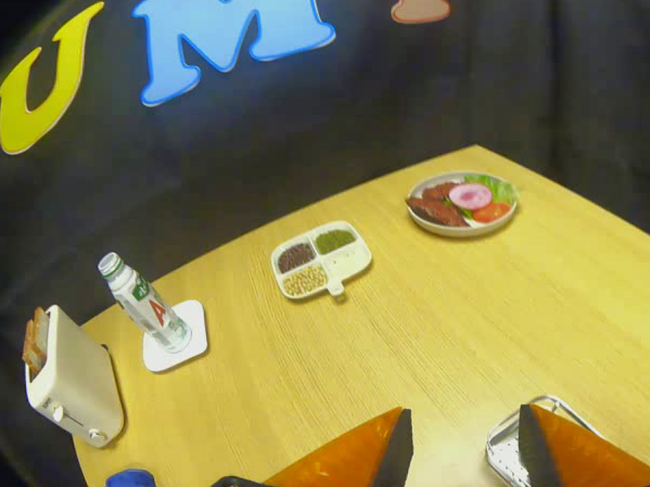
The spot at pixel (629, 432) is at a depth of 197 millimetres.
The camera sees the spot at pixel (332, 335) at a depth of 459 millimetres.
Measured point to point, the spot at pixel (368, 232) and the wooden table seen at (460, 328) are 298 millimetres apart.
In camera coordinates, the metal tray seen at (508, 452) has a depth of 235 millimetres.
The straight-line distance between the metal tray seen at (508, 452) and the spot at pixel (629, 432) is 130 millimetres.
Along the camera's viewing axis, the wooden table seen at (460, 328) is 398 millimetres out.
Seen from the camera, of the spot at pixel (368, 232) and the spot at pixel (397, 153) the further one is the spot at pixel (397, 153).
